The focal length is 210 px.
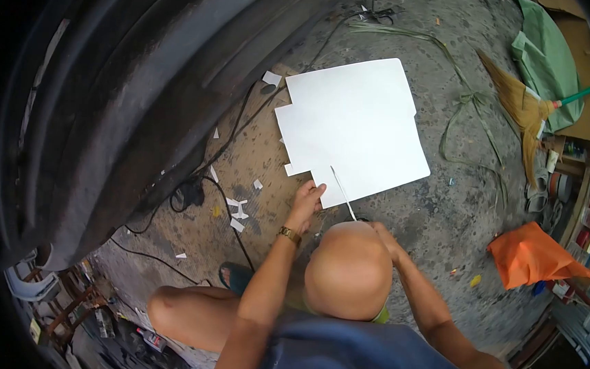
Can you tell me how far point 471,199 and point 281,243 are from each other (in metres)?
0.686

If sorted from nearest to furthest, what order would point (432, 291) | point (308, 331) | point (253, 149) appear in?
point (308, 331)
point (432, 291)
point (253, 149)

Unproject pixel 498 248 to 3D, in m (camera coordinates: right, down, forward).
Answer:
(0.837, 0.268, 0.533)

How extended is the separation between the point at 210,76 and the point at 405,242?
2.300ft

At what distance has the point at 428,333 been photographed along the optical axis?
29.4 cm

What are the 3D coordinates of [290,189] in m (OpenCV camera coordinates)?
(-0.014, 0.014, 0.600)

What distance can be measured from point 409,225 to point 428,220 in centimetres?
7.7

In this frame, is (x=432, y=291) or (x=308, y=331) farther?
(x=432, y=291)

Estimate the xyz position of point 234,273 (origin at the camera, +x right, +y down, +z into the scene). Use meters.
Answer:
(-0.205, 0.289, 0.627)

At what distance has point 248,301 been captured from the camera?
32.3cm

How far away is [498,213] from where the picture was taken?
0.551 metres

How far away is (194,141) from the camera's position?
47.0 centimetres

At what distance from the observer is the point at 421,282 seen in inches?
13.85

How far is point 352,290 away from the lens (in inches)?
8.81

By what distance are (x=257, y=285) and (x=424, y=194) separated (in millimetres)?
554

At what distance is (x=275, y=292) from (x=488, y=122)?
2.758 feet

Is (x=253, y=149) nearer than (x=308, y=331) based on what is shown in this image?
No

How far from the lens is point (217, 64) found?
0.707ft

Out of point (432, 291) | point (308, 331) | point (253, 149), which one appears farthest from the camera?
point (253, 149)

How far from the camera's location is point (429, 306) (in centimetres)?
31.0

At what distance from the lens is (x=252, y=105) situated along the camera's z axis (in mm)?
554

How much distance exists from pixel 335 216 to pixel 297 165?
206 millimetres
